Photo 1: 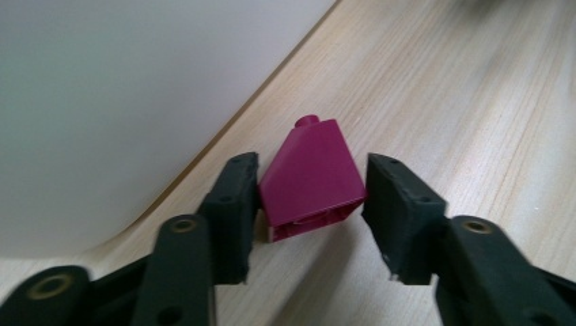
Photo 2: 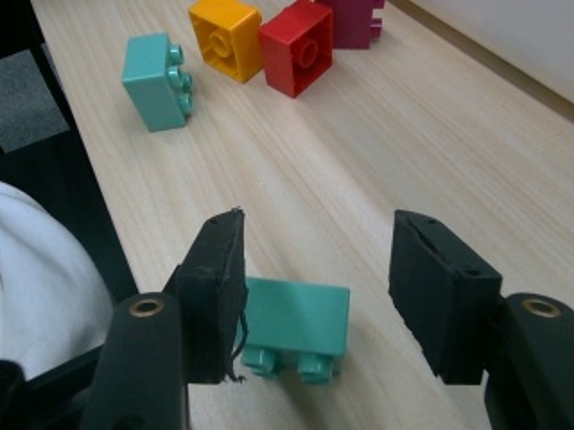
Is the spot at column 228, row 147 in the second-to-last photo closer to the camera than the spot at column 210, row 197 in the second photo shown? yes
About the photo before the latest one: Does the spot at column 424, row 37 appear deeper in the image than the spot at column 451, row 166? yes
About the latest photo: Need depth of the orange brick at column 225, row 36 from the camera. 0.188 m
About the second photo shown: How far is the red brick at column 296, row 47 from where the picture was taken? 0.179 m
